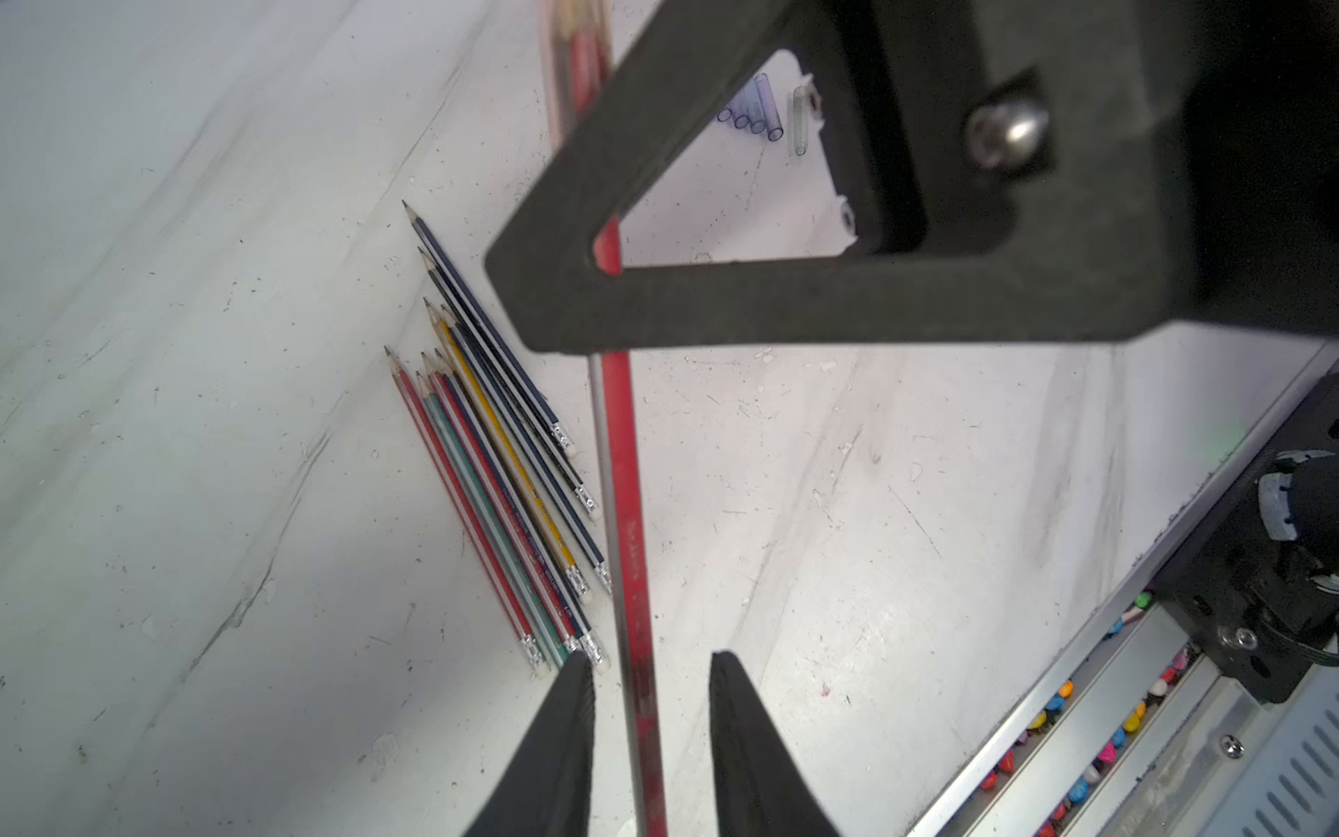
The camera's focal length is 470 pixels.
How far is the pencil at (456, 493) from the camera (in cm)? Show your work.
Physical span ≈ 18.6 cm
Edges: (387, 347), (541, 670)
Span in the image = sqrt((541 - 387)^2 + (670 - 347)^2) = 358 px
Distance from the camera = focal length * physical span / span in the image = 470 * 18.6 / 358 = 24.4 cm
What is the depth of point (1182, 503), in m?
0.270
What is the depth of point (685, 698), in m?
0.232
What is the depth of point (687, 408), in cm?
27.0
